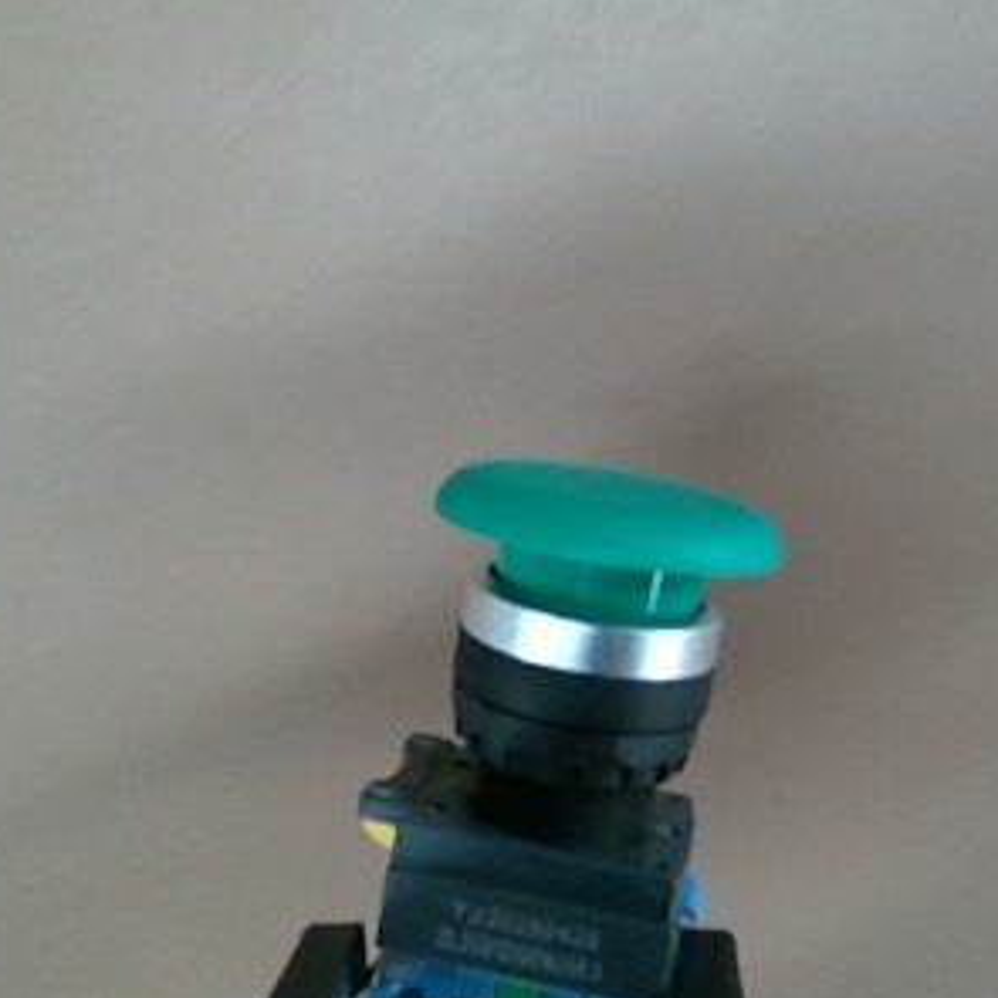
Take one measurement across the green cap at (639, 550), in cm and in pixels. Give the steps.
Physical span ≈ 3.5 cm
Endpoints: (461, 526), (772, 568)
Span in pixels = √((772 − 461)² + (568 − 526)²) = 314 px
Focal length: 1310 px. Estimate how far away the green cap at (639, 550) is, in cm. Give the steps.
Distance from the camera = focal length × physical span / span in pixels = 1310 × 3.5 / 314 = 14.6 cm
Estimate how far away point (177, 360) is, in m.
0.29
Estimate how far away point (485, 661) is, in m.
0.14
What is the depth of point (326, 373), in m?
0.29
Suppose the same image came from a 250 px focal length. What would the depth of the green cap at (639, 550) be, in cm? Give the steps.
Distance from the camera = focal length × physical span / span in pixels = 250 × 3.5 / 314 = 2.8 cm
